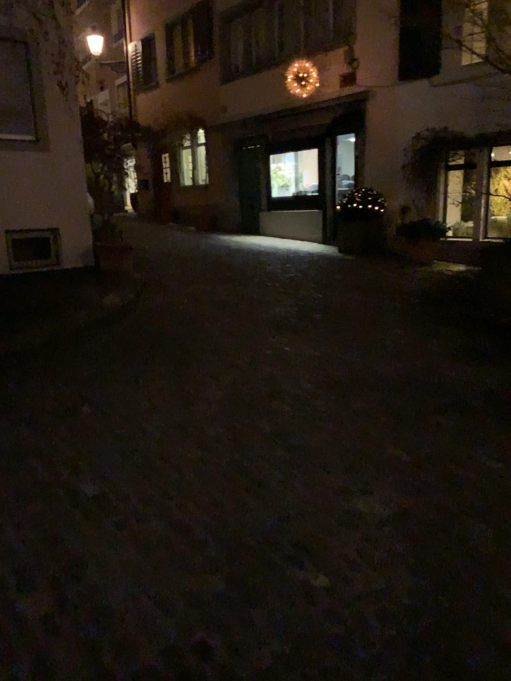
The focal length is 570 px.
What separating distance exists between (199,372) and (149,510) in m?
1.85

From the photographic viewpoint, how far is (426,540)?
7.25 ft

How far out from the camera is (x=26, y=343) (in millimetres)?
4879

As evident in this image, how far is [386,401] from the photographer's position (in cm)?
363

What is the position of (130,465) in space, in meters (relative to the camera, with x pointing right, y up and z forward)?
(-0.62, -0.66, 2.81)

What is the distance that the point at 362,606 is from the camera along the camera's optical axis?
1849mm

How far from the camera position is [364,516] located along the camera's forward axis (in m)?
2.37

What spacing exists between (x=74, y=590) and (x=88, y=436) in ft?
4.23

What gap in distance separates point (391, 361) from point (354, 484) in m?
1.97

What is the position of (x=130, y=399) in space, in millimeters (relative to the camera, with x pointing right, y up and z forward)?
(-805, -429, 3676)

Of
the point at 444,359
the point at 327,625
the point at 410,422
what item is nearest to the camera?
the point at 327,625

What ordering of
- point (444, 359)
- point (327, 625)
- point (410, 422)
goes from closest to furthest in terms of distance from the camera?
point (327, 625) → point (410, 422) → point (444, 359)

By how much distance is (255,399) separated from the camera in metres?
3.67

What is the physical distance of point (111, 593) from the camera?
1914mm

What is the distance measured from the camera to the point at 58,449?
9.80 ft

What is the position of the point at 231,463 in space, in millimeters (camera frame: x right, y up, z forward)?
(-114, -649, 2826)

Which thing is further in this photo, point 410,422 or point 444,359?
point 444,359

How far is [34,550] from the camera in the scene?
7.07 ft

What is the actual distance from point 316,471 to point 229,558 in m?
0.79

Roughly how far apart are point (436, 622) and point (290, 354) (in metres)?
2.96

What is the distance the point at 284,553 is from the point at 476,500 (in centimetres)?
95

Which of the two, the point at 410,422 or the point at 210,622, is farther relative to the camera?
the point at 410,422
